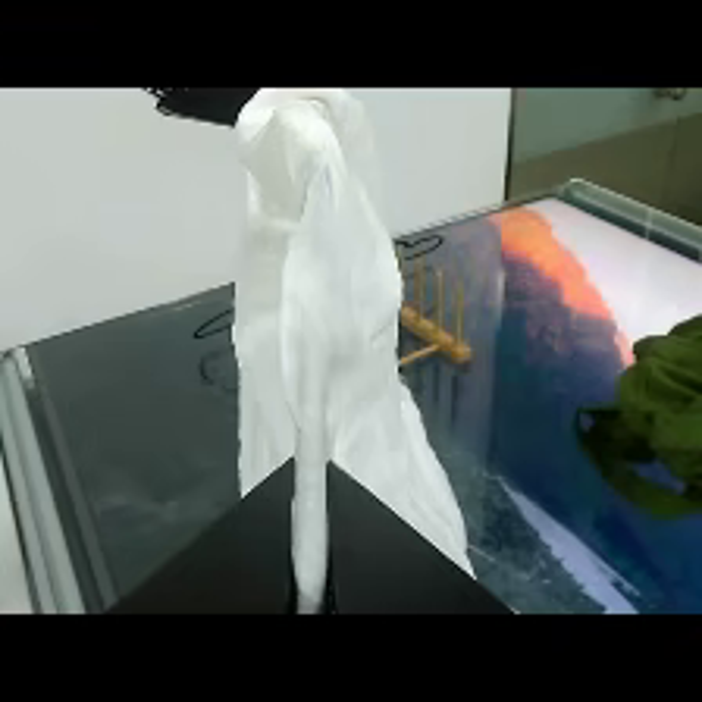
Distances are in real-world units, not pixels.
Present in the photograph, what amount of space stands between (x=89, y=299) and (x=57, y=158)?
20.3 centimetres

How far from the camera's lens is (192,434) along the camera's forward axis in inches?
32.53

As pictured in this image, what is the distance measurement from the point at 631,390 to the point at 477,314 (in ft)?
1.101

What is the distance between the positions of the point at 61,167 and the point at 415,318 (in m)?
0.504

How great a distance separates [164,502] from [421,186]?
75.9 cm

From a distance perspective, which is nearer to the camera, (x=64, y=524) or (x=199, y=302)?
(x=64, y=524)

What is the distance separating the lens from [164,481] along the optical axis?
2.516 feet

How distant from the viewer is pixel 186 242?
3.506 feet

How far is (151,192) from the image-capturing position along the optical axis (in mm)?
1008

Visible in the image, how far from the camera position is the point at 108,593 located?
0.652 meters

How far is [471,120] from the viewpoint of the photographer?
3.987 ft

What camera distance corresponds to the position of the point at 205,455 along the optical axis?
79.2 cm

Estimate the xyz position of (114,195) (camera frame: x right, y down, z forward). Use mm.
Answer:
(-260, -266, 987)

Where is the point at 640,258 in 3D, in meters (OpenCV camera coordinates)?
(0.491, -0.191, 1.048)

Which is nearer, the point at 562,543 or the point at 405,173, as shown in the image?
the point at 562,543

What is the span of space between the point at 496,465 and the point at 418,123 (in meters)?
0.672

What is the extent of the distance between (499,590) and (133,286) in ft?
2.293

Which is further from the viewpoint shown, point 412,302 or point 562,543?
point 412,302

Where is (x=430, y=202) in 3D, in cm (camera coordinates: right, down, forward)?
(22.2, -32.8, 125.5)

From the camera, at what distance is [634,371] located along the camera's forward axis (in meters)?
0.660

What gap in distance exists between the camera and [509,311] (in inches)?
38.03
